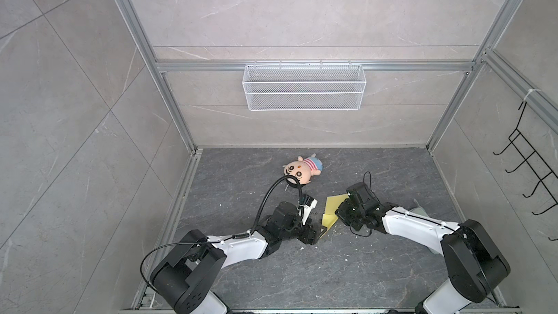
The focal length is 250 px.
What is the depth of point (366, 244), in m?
0.920
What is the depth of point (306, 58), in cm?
92.6
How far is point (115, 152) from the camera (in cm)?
76.5
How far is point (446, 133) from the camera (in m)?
1.184
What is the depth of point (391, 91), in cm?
104.9
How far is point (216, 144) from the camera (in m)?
1.265
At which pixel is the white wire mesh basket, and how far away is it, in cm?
(327, 91), 95.9 cm
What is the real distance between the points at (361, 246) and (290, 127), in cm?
61.1
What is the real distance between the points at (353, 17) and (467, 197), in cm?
80.6
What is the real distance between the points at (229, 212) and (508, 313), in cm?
100.2
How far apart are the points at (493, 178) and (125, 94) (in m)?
1.284
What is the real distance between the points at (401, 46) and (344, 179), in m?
0.556
